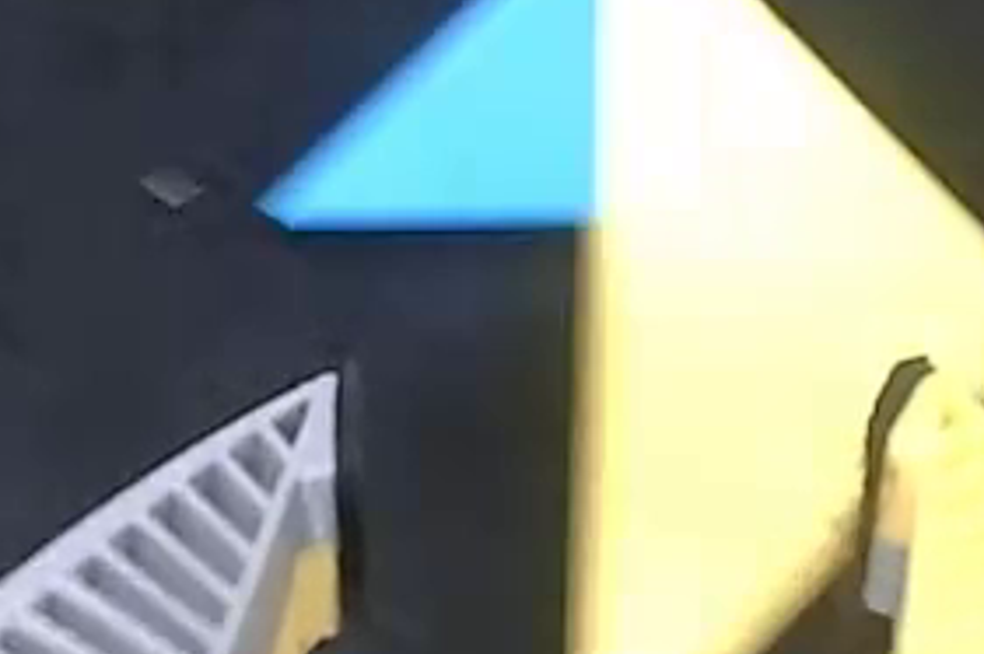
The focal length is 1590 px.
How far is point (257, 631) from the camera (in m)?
0.105
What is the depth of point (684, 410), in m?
0.165
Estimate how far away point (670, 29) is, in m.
0.165
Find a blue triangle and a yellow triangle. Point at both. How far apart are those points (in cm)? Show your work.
Blue triangle: pixel (460, 103), depth: about 16.3 cm
Yellow triangle: pixel (758, 274), depth: about 16.6 cm
Offset across the image: about 3.6 cm
Depth offset = 16.6 - 16.3 = 0.3 cm
Total distance = sqrt(offset across the image^2 + depth offset^2) = sqrt(3.6^2 + 0.3^2) = 3.6 cm
